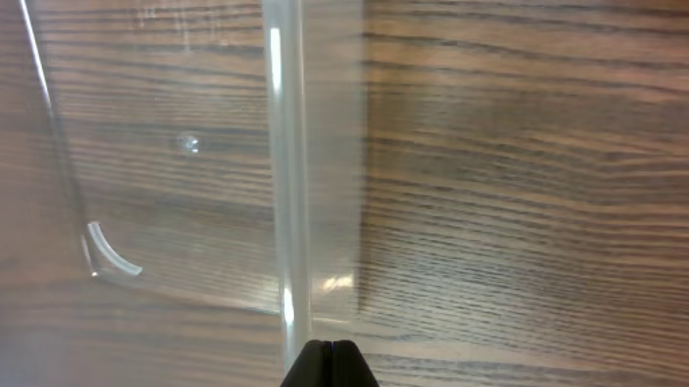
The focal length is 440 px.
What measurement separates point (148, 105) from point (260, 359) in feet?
0.47

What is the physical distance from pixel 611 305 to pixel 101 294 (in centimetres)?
26.2

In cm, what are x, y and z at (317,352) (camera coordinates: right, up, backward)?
(-0.5, -3.1, -8.4)

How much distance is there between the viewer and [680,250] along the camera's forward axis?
0.16m

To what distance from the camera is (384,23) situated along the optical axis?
0.16m

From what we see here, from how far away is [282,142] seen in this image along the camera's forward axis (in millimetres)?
183

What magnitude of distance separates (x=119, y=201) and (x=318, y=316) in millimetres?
120

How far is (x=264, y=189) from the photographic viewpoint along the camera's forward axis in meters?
0.20

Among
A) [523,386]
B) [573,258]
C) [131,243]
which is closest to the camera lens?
[573,258]

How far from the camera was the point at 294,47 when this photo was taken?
0.552ft

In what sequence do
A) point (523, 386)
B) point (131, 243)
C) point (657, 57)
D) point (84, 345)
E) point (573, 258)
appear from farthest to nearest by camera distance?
point (84, 345), point (131, 243), point (523, 386), point (573, 258), point (657, 57)

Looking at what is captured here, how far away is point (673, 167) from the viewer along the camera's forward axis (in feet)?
0.49

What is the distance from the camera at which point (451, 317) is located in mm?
193

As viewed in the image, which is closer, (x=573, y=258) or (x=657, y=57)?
(x=657, y=57)

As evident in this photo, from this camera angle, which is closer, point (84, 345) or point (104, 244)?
point (104, 244)

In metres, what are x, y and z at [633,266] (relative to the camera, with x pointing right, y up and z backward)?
(0.106, -0.027, -0.165)

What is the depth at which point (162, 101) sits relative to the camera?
0.20 metres

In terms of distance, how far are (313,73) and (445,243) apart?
8.7 centimetres

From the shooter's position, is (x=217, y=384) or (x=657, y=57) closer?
(x=657, y=57)

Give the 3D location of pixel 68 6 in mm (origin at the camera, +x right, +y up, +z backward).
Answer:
(-126, 85, -194)

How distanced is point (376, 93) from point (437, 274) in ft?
0.26

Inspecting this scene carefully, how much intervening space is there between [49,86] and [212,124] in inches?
3.69

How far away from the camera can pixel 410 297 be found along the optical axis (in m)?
0.20
